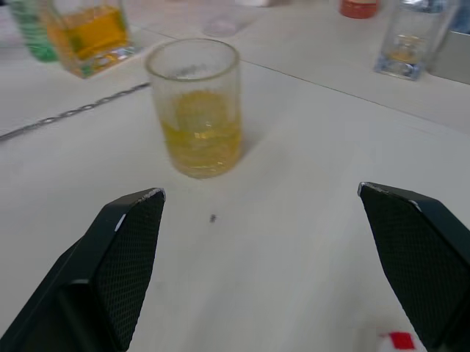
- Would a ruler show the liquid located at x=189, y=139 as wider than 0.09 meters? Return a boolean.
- False
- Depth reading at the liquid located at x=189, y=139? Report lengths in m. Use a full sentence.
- Relative to the camera, the liquid located at x=189, y=139 sits at a depth of 0.225 meters.
